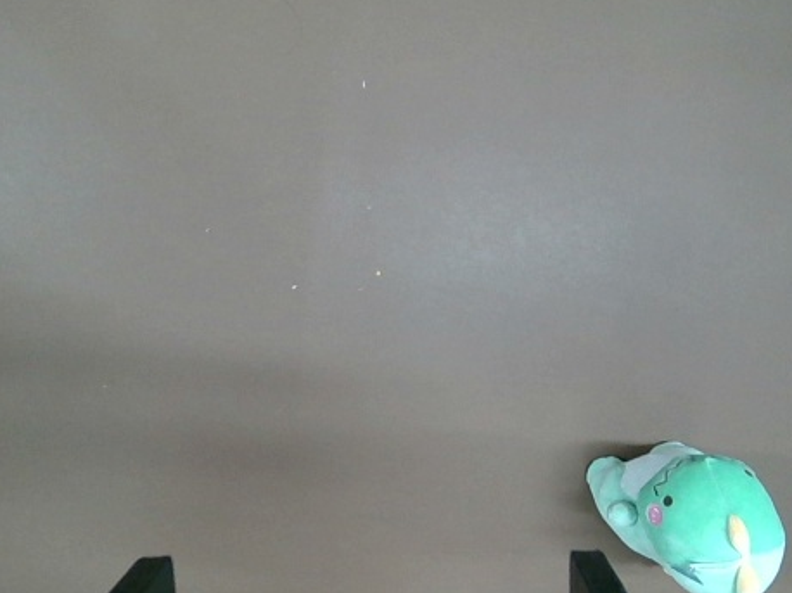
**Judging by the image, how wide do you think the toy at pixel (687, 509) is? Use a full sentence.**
The width of the toy at pixel (687, 509) is 0.100 m.

